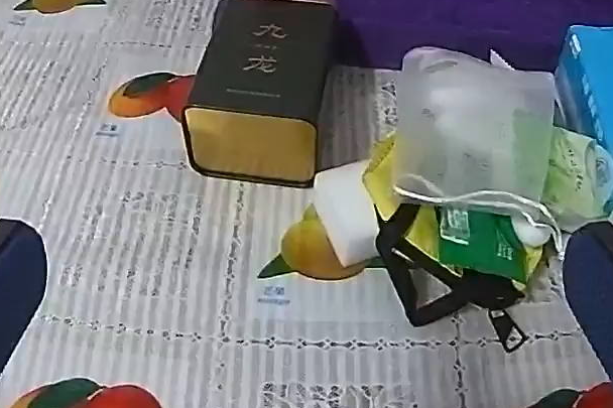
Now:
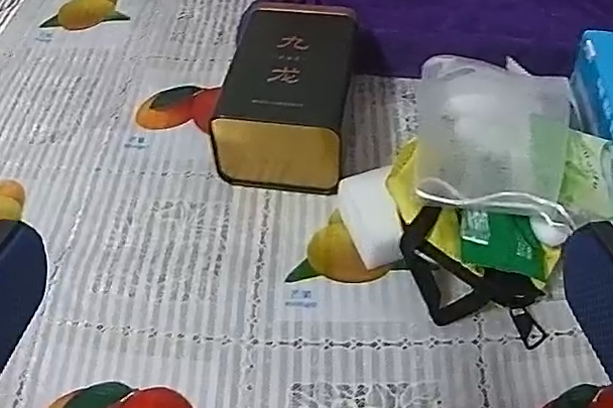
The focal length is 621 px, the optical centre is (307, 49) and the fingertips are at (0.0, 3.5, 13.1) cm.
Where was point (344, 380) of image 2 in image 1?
[317, 381]
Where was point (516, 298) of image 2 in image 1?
[496, 300]
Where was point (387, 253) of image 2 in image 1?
[363, 250]
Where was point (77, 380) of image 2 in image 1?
[44, 376]
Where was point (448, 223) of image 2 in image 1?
[426, 221]
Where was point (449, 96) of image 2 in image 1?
[430, 89]
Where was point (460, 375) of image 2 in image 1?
[437, 377]
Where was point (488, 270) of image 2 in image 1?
[467, 271]
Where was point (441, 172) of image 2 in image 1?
[421, 168]
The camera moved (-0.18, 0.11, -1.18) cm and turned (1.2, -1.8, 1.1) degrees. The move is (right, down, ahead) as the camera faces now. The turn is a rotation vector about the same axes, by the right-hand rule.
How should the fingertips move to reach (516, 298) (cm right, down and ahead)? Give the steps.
Match in image 1: (496, 300)
Lens distortion: too large to triangulate
Depth by eye: about 29.6 cm
Right of the camera: about 11.1 cm
Down from the camera: about 13.2 cm
Offset = (right, down, depth) - fingertips = (11.1, 13.2, 29.6) - (0.0, 3.5, 13.1) = (11.1, 9.7, 16.5) cm
Between the fingers? no
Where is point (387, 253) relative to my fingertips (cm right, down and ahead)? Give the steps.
Match in image 1: (363, 250)
Lens distortion: too large to triangulate
Depth by eye: about 34.2 cm
Right of the camera: about 4.6 cm
Down from the camera: about 11.8 cm
Offset = (right, down, depth) - fingertips = (4.6, 11.8, 34.2) - (0.0, 3.5, 13.1) = (4.6, 8.3, 21.1) cm
Between the fingers? no
